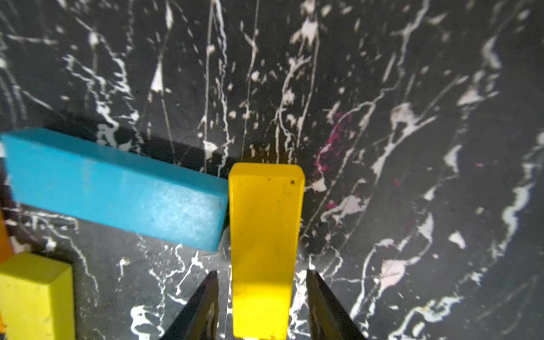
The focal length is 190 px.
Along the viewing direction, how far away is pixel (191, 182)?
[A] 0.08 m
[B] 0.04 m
[A] 0.08 m
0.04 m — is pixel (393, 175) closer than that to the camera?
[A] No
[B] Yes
[A] No
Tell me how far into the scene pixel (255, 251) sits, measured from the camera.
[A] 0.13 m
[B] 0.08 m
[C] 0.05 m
[B] 0.08 m
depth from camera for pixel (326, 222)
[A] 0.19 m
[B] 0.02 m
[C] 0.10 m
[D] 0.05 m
[C] 0.10 m
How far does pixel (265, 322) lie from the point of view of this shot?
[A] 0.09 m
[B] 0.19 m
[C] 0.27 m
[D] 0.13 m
[A] 0.09 m
